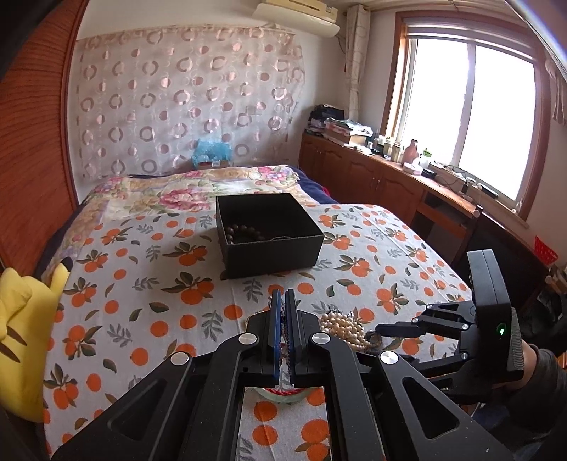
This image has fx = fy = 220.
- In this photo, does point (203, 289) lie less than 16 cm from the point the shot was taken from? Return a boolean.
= False
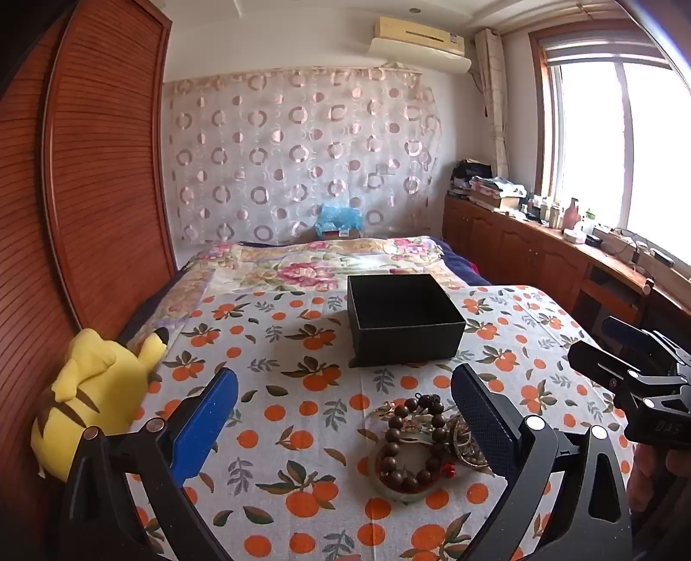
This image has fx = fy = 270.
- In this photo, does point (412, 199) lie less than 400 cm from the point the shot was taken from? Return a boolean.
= True
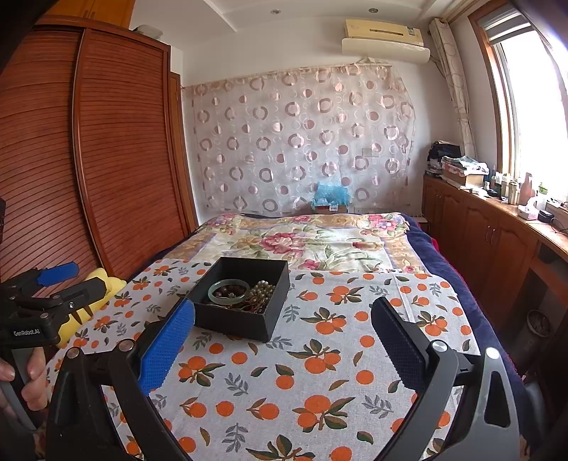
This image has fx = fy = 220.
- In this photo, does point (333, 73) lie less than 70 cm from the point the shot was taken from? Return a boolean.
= False
